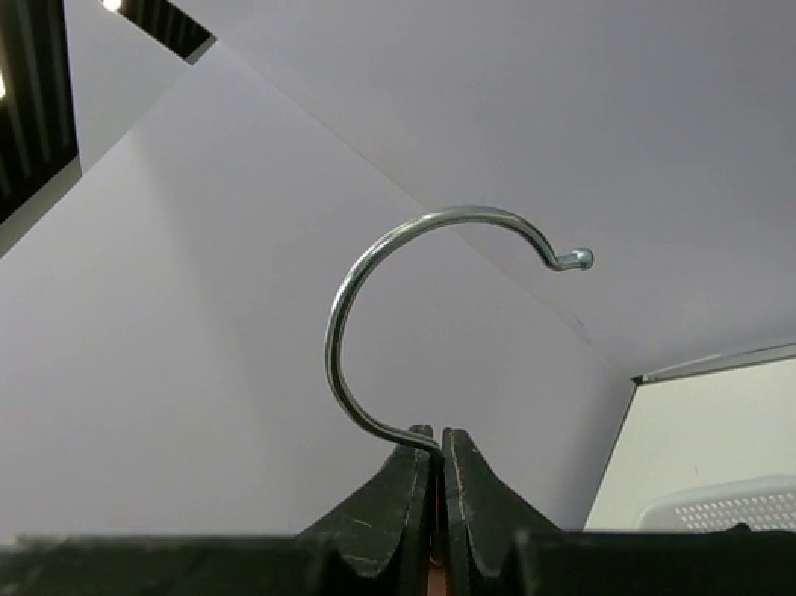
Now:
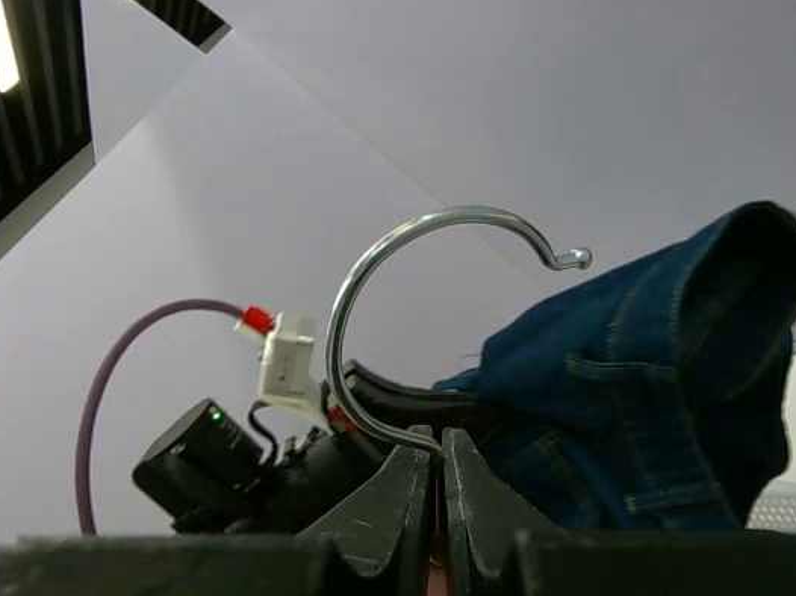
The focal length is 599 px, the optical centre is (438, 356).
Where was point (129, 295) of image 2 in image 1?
[116, 310]
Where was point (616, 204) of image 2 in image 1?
[609, 210]
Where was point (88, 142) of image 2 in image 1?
[75, 155]
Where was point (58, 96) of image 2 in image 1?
[44, 108]
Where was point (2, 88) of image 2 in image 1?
out of view
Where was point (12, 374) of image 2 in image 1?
out of view
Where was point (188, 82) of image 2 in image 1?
[174, 93]
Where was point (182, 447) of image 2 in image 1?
moved
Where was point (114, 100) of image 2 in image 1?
[100, 112]
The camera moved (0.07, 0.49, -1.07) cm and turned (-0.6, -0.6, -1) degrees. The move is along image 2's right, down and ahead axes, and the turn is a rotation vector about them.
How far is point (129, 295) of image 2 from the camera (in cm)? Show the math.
Match in image 1: (116, 310)
Lens distortion: small
With the camera's turn undone = (116, 310) rotated by (0.6, 0.6, 1) degrees = (125, 298)
Shift in x = 125 - 129 = -4 px, too small to triangulate
Depth: about 77.3 cm
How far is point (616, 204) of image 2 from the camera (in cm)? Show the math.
Match in image 1: (609, 210)
Lens distortion: small
With the camera's turn undone = (609, 210) rotated by (0.6, 0.6, 1) degrees = (619, 206)
Shift in x = 619 - 616 = 3 px, too small to triangulate
Depth: about 86.6 cm
